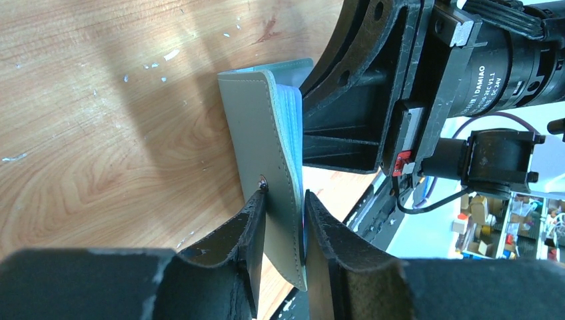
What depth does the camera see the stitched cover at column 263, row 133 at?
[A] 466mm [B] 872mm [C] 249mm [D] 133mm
D
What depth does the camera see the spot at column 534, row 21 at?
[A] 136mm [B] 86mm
A
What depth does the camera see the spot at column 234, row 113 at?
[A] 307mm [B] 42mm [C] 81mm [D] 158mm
D
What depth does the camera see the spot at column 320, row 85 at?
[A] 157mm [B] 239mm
A
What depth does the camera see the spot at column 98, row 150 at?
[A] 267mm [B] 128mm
B
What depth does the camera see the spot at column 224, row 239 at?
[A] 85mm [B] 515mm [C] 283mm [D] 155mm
A
